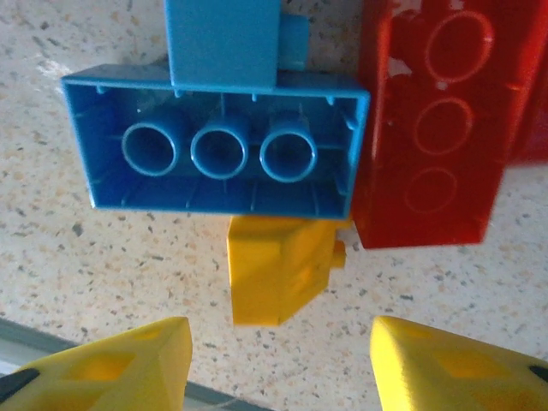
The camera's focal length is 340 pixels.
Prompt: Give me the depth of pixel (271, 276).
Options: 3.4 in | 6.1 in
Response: 3.4 in

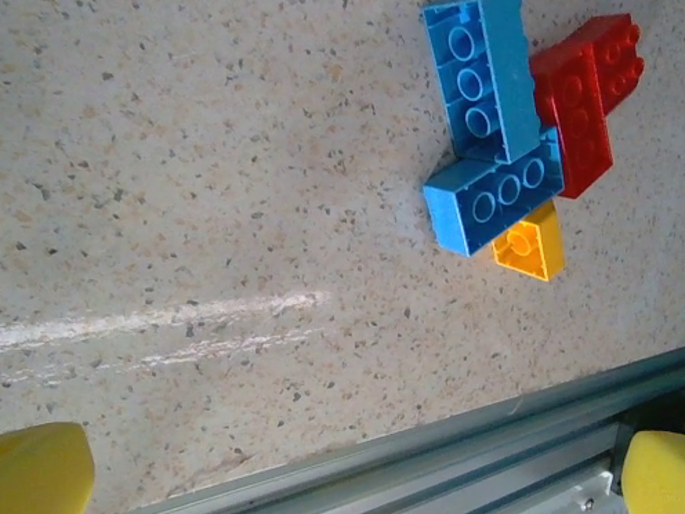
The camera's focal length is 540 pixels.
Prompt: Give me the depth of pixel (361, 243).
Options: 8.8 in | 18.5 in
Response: 8.8 in

